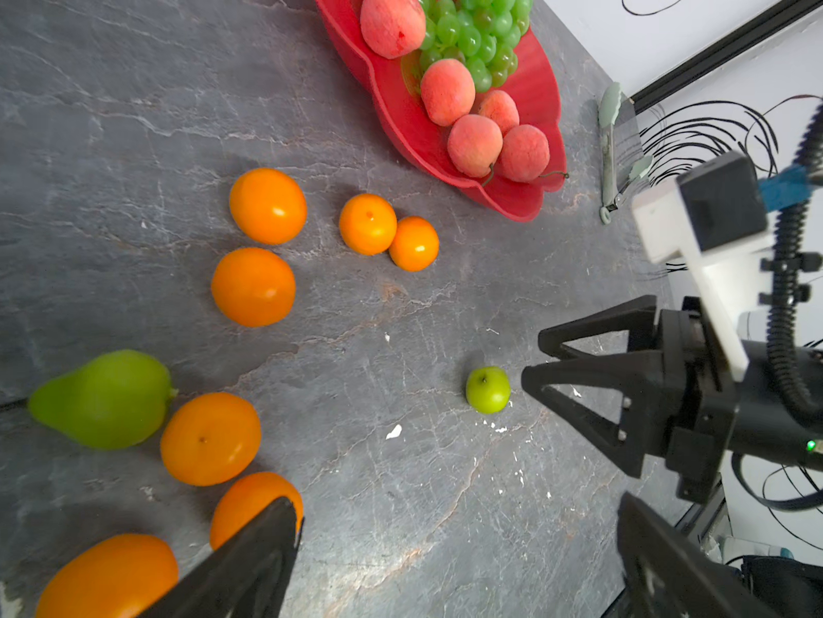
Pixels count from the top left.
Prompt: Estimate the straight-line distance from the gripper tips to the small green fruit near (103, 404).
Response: 0.116 metres

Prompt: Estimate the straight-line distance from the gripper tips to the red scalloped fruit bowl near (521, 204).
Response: 0.228 metres

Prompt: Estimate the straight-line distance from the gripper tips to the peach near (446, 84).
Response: 0.256 metres

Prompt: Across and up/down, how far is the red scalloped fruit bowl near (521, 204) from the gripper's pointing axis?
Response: 0.051 metres to the right / 0.035 metres up

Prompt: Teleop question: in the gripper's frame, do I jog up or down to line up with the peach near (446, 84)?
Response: up

